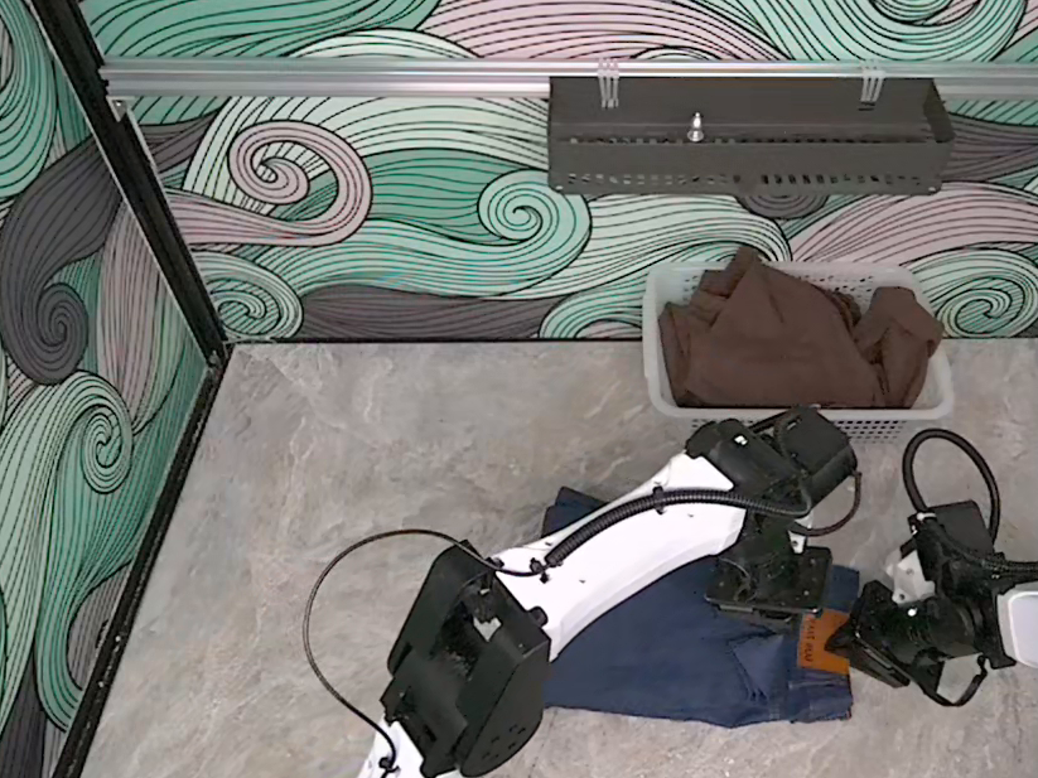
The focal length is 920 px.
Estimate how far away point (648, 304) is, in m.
1.159
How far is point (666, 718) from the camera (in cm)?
89.2
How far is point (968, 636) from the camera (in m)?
0.711
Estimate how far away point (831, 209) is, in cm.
114.9
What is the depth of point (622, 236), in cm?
116.8
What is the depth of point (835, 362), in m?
1.117
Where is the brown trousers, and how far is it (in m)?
(753, 332), 1.135 m
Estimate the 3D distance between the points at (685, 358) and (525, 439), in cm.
22.3
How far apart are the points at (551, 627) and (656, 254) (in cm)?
73.7
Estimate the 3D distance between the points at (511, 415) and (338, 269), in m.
0.296
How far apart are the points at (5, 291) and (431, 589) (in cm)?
59.1
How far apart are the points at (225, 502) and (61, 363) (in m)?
0.233
